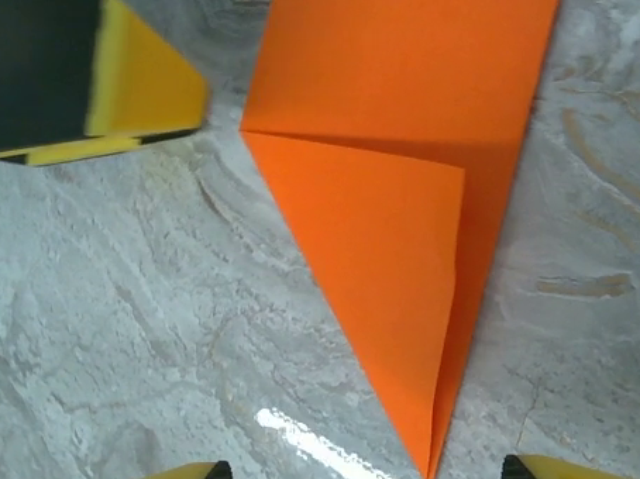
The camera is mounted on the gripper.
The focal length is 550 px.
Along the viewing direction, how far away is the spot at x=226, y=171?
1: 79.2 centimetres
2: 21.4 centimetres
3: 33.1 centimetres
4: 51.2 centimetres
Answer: 2
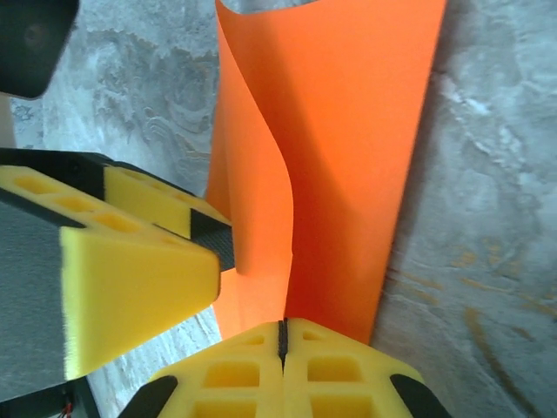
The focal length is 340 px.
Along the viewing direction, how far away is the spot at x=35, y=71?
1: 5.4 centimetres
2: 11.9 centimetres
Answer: 2
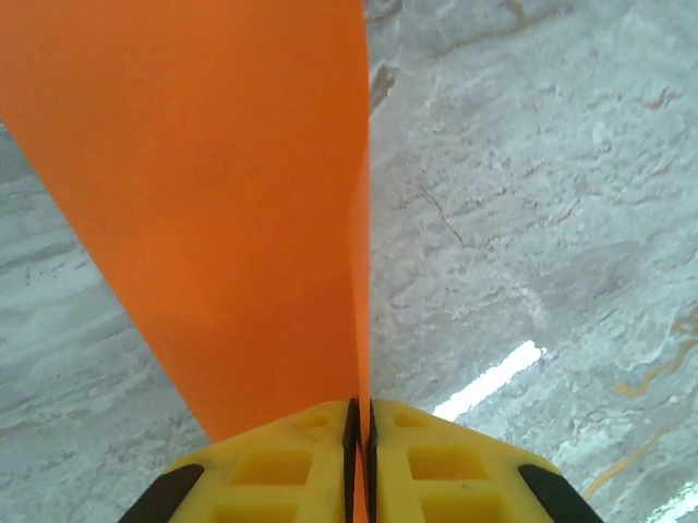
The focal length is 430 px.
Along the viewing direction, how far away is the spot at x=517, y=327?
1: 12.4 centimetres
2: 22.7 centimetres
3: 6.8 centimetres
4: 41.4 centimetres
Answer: 1
